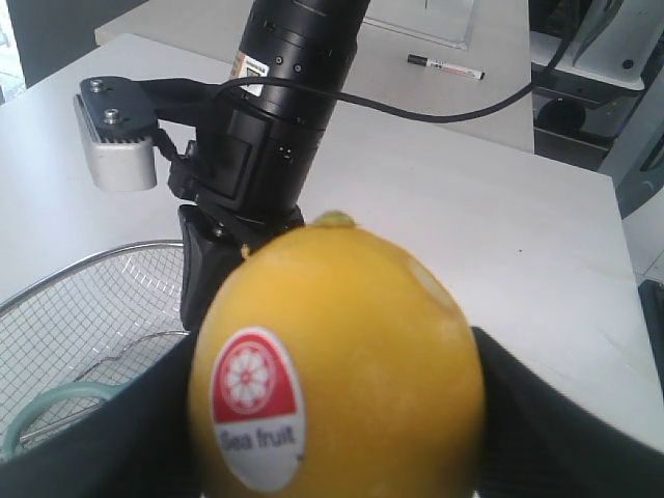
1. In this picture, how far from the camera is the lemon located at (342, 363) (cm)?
In this image, the depth of the lemon located at (342, 363) is roughly 7.8 centimeters.
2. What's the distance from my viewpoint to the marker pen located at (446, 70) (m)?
Measured from the camera, the marker pen located at (446, 70) is 0.870 meters away.
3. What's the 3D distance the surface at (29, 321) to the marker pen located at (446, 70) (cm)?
The actual distance between the surface at (29, 321) and the marker pen located at (446, 70) is close to 72.9 centimeters.
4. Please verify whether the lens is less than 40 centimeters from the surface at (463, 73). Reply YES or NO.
NO
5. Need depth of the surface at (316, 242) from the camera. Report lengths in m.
The distance from the camera to the surface at (316, 242) is 0.093 meters.
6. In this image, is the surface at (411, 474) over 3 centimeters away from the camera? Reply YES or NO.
YES
